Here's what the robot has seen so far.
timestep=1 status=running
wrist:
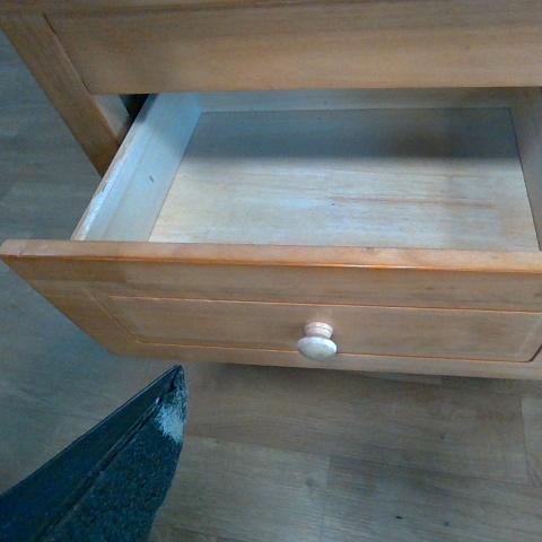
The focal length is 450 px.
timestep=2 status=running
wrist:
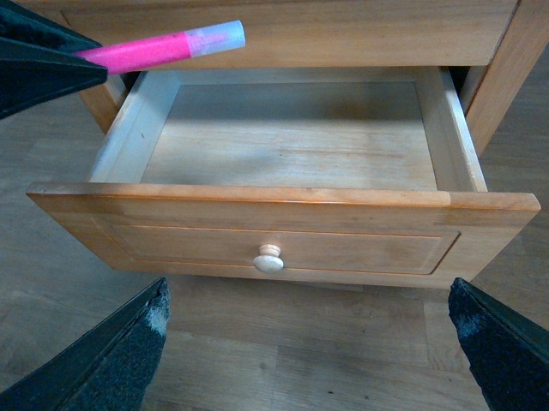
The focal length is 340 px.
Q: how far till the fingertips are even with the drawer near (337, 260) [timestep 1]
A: 13.2 centimeters
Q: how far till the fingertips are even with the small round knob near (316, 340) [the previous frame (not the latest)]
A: 14.5 centimeters
